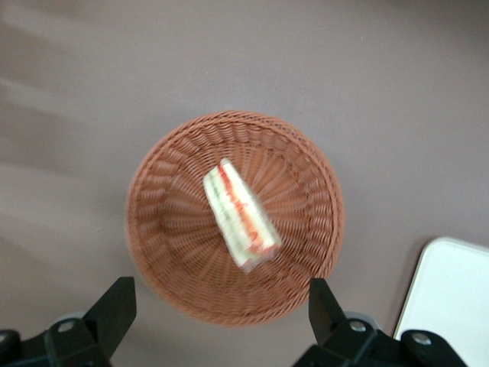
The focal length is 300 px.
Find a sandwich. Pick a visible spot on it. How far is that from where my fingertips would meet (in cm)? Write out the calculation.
Where the fingertips would meet: at (224, 282), depth ≈ 16.3 cm
Sandwich: at (241, 217), depth ≈ 34.4 cm
Forward = object depth - fingertip depth = 34.4 - 16.3 = 18.1 cm
Right of the fingertips ≈ 0.6 cm
Down from the fingertips ≈ -1.8 cm
Straight-line distance = √(forward² + right² + down²) = √(18.1² + 0.6² + (-1.8)²) = 18.2 cm
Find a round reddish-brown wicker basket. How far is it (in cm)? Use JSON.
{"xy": [167, 230], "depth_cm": 43.9}
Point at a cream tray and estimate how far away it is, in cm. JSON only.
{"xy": [455, 306], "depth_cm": 46.8}
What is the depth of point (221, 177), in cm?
39.1
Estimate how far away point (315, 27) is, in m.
0.430
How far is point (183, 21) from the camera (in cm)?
42.6
